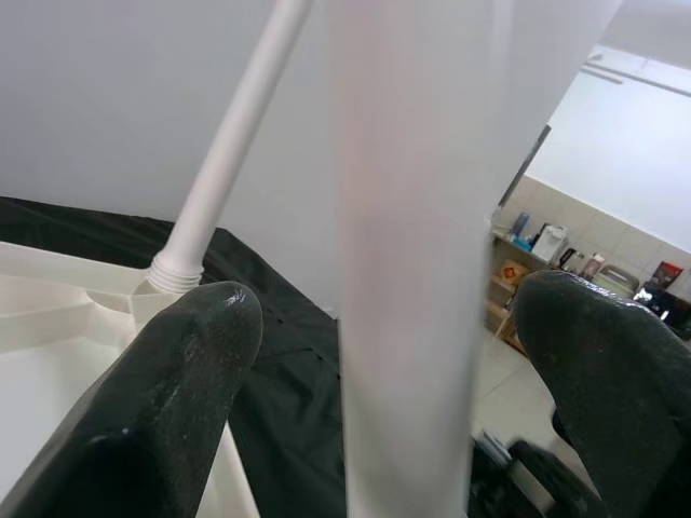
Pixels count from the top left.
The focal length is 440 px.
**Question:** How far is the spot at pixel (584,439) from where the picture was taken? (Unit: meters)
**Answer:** About 0.078 meters

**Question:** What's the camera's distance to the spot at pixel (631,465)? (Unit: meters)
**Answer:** About 0.066 meters

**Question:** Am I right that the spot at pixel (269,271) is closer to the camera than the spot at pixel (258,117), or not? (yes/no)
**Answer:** No

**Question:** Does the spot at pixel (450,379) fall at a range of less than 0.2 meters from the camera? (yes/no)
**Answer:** Yes

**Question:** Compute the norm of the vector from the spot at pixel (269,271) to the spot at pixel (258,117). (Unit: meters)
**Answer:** About 0.301 meters

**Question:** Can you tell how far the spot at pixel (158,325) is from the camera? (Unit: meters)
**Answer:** About 0.073 meters

